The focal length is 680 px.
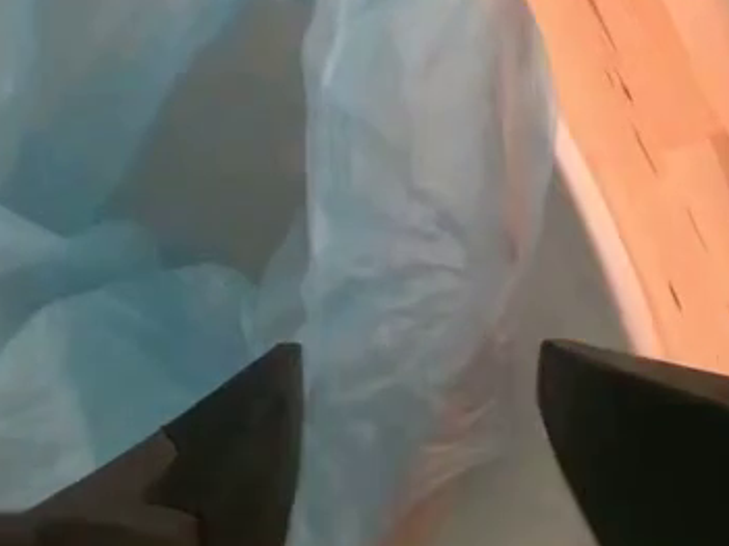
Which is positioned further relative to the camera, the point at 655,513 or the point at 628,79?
the point at 628,79

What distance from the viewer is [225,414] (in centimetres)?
8.1

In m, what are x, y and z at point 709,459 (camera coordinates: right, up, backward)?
(0.034, -0.019, -0.068)

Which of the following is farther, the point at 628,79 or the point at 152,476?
the point at 628,79

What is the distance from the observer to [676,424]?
7.3 centimetres

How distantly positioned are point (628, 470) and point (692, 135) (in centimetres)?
40.6

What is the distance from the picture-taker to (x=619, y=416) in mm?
81

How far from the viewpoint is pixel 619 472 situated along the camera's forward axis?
0.261 feet

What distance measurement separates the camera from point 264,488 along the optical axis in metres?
0.086

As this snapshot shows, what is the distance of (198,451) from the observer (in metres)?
0.072

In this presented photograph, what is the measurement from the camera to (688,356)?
15.42 inches

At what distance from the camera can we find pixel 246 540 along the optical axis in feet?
0.261

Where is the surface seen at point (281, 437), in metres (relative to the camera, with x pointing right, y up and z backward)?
(-0.011, -0.022, -0.092)

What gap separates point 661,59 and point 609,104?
4.9cm

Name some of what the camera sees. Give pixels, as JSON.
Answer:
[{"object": "hanging film", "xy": [395, 289]}]

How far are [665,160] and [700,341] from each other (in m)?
0.114

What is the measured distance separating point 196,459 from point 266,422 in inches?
0.64
